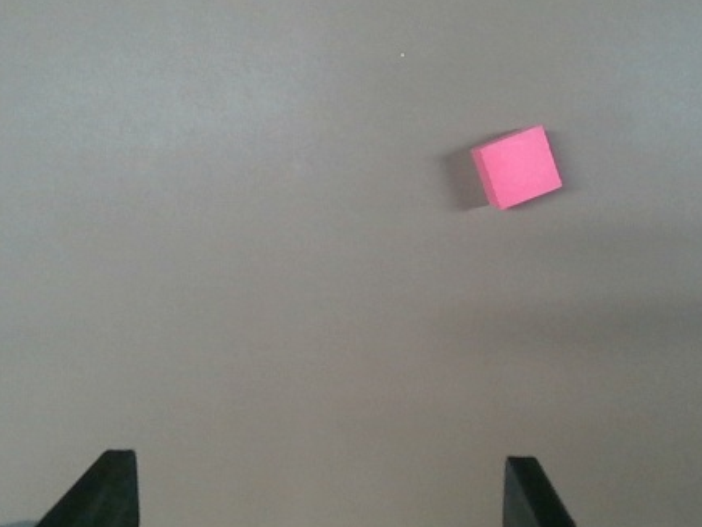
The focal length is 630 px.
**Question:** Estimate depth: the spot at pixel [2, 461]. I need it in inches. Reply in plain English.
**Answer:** About 27.9 in from the camera.

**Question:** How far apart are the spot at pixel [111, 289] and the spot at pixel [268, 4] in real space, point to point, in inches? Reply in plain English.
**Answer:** Roughly 13.2 in.

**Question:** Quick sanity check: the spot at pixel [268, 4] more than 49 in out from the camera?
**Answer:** No

